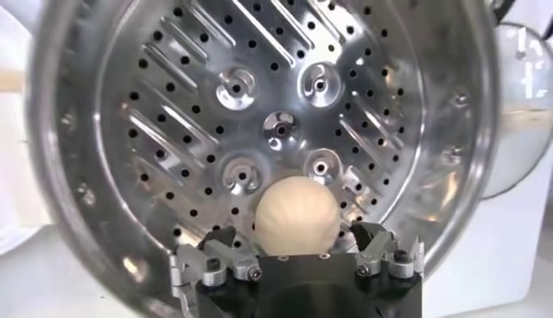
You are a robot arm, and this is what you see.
Point [77, 272] appears at a camera distance of 382 millimeters.
From the viewpoint of this photo, point [155, 244] is 233 millimeters away.
The distance between the lens and point [449, 273] is 523 millimeters.
Out of point [159, 162] and point [67, 270], the one further from the camera is point [67, 270].
From the lens, point [203, 69] is about 224 millimeters away.
